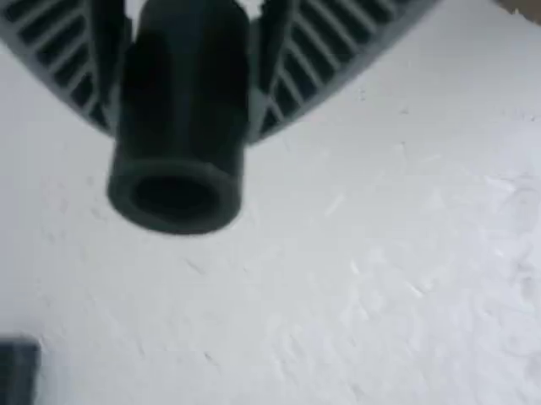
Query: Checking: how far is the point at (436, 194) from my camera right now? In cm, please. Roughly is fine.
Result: 28cm
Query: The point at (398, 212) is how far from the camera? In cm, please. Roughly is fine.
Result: 28cm
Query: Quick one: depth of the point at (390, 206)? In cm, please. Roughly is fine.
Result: 28cm
